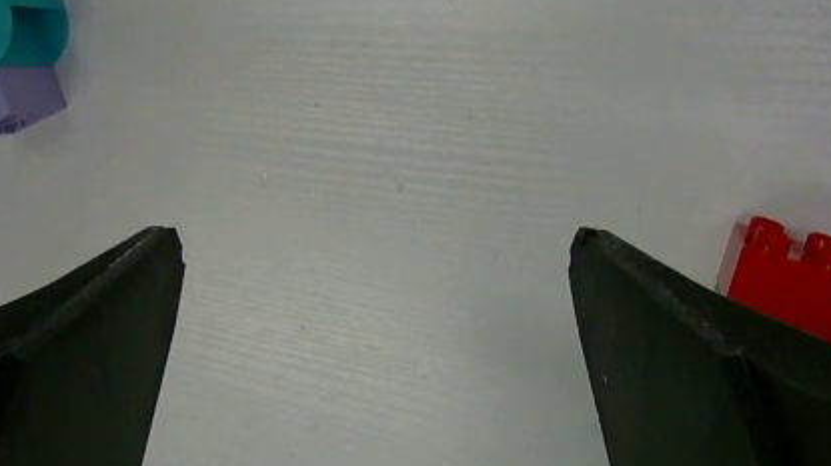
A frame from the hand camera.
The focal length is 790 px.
required lateral move for the small red lego at x=803, y=283: right
